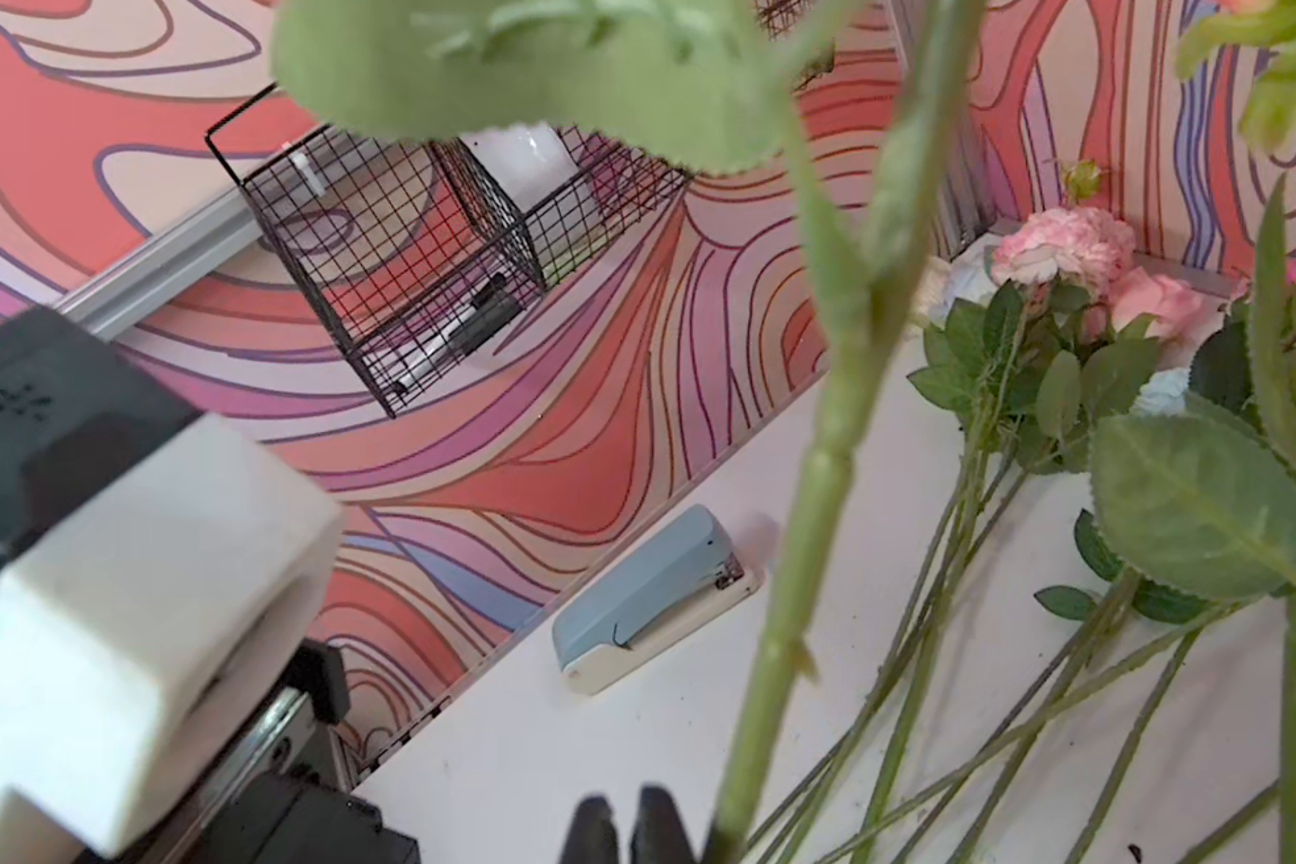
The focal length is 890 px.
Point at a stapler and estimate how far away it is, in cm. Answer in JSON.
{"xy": [676, 581], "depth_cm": 61.6}
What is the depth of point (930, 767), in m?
0.494
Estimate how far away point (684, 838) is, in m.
0.086
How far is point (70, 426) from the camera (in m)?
0.101
